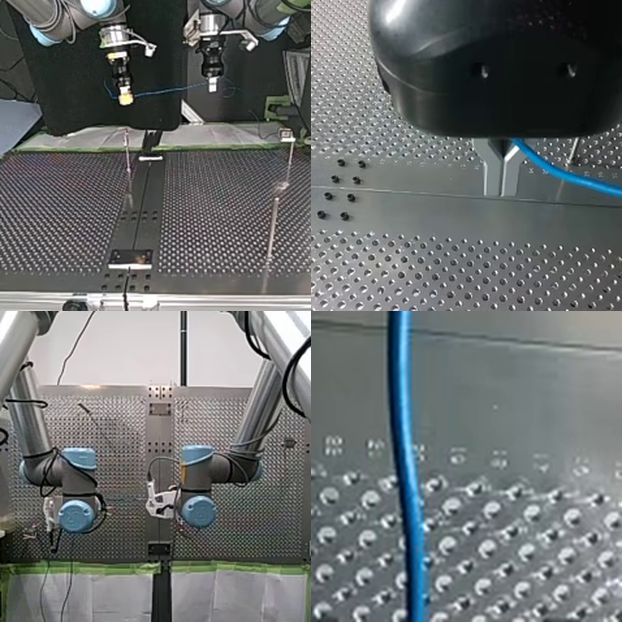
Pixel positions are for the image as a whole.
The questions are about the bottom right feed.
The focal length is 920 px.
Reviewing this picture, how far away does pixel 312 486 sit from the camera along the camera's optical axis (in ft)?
1.45

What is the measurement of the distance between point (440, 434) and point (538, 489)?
2.15 inches

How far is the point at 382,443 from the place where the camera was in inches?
17.28

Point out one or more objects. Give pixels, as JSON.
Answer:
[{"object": "blue cable", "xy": [407, 385]}]

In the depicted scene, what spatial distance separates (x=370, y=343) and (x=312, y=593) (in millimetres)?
127

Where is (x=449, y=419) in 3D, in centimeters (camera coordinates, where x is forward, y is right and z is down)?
(43.8, -0.8, -2.2)

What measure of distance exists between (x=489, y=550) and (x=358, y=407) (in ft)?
0.32

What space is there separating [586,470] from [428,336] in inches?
3.91

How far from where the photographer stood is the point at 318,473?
44.1 cm

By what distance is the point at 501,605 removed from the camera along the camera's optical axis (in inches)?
18.22

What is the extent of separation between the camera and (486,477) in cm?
44.5

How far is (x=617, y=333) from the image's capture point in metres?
0.43

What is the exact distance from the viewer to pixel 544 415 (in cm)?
44.0

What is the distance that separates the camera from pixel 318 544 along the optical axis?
1.471 feet

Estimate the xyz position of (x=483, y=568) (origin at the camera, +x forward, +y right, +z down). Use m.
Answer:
(0.455, 0.008, 0.051)
